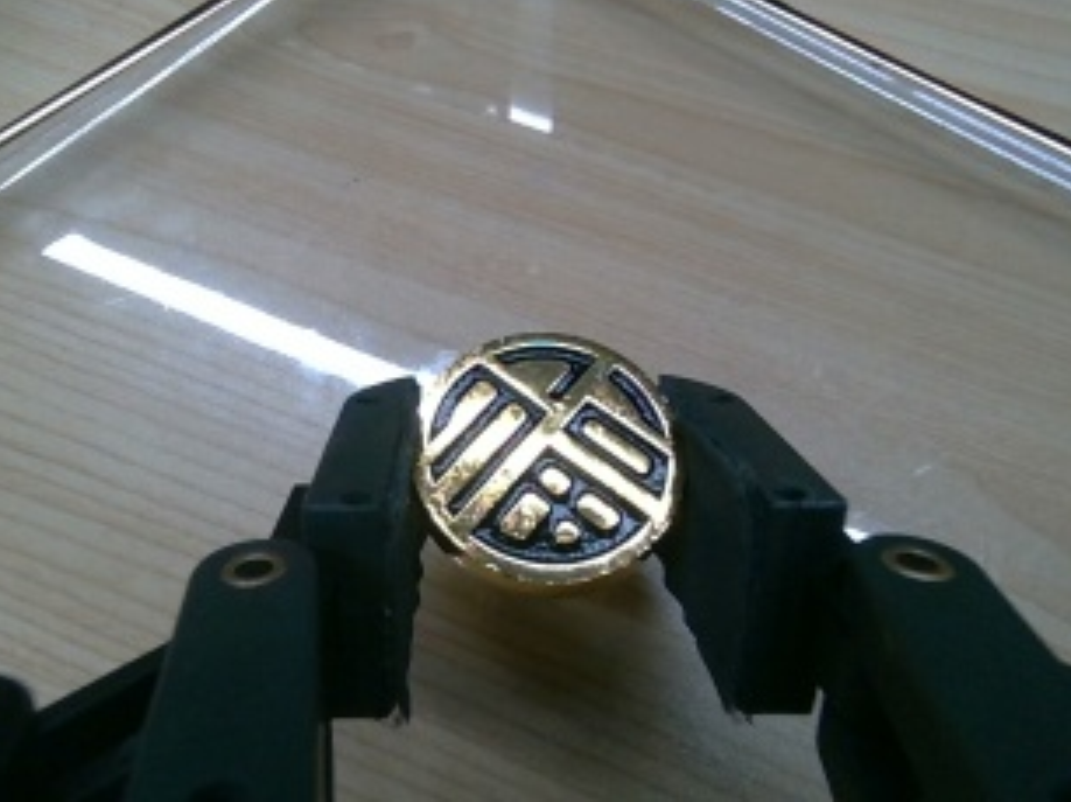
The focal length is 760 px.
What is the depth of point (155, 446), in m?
0.126
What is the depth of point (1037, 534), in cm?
12.1
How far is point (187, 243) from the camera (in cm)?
14.7
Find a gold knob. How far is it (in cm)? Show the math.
Location: (547, 460)
Edge pixels: (547, 334), (547, 586)
Size in pixels = 586 - 334 = 252 px
Physical size ≈ 3.0 cm
Distance from the camera = focal length · physical size / size in pixels = 760 · 3.0 / 252 = 9.0 cm
